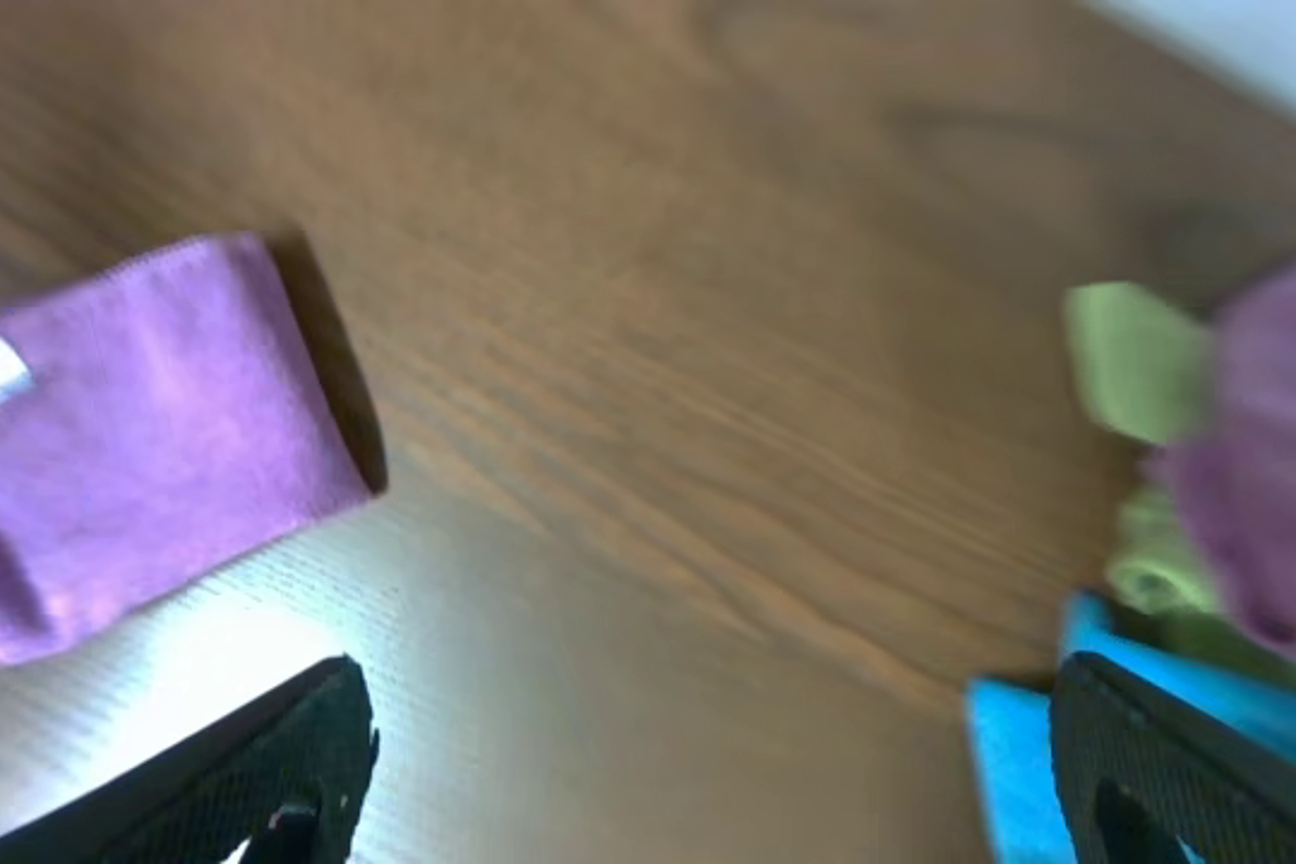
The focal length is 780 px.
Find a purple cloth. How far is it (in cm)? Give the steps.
Position in the image: (159, 459)
Opposite edges: (51, 297), (172, 587)
Apparent size = √((172 − 51)² + (587 − 297)²) = 314 px
Physical size ≈ 11.5 cm
Distance = focal length × physical size ÷ apparent size = 780 × 11.5 ÷ 314 = 28.6 cm
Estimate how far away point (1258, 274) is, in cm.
38.3
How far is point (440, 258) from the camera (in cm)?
34.0
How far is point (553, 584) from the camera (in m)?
0.338
